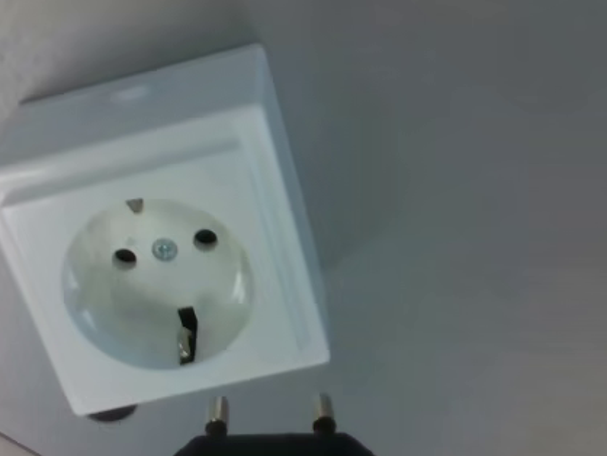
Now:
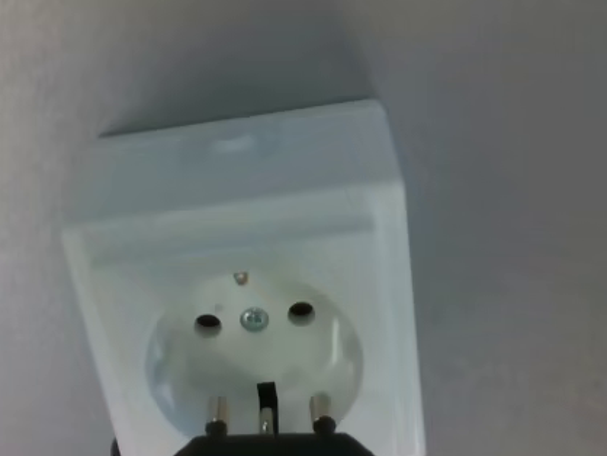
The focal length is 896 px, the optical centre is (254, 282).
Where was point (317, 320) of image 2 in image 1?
[220, 245]
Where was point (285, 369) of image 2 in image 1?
[199, 294]
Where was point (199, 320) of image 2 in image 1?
[116, 255]
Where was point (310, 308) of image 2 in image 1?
[213, 235]
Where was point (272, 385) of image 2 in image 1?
[190, 310]
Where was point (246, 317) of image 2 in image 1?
[157, 248]
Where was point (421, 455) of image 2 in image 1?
[326, 359]
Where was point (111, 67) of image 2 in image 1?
[20, 39]
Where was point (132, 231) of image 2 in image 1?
[33, 173]
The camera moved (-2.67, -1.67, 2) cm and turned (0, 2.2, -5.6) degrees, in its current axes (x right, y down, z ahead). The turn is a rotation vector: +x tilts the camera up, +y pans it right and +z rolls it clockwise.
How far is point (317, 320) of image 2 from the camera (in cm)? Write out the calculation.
In image 1: (220, 245)
Lens distortion: small
Corrected for the turn = (220, 245) rotated by (0, -2.2, 5.6) degrees = (189, 240)
Parallax in x = 189 - 317 = -128 px
Pixels from centre = 189 - 254 = -65 px
Depth = (focal length * move right - pixels from centre * move ahead) / parallax = (896 * (-2.67) - (-65) * 2) / (-128) = (-2392.32 - (-130)) / (-128) = -2262.32 / (-128) = 17.7 cm
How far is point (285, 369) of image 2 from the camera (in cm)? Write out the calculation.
In image 1: (199, 294)
Lens distortion: small
Corrected for the turn = (199, 294) rotated by (0, -2.2, 5.6) degrees = (164, 287)
Parallax in x = 164 - 285 = -121 px
Pixels from centre = 164 - 254 = -90 px
Depth = (focal length * move right - pixels from centre * move ahead) / parallax = (896 * (-2.67) - (-90) * 2) / (-121) = (-2392.32 - (-180)) / (-121) = -2212.32 / (-121) = 18.3 cm
